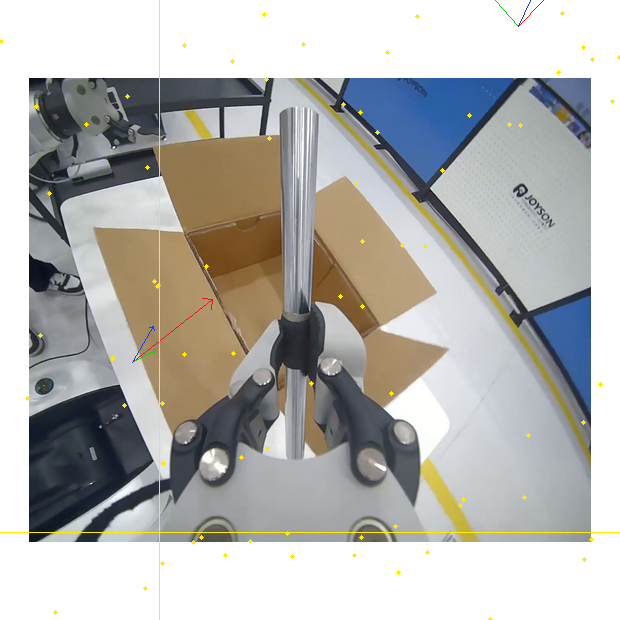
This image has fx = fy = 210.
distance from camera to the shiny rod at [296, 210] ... 3.9 inches
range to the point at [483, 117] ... 55.3 inches
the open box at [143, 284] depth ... 10.4 inches
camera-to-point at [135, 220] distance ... 19.6 inches
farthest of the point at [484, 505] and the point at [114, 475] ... the point at [484, 505]
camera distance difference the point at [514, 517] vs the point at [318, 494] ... 42.5 inches
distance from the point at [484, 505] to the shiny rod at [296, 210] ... 73.7 inches
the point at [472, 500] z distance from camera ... 43.4 inches
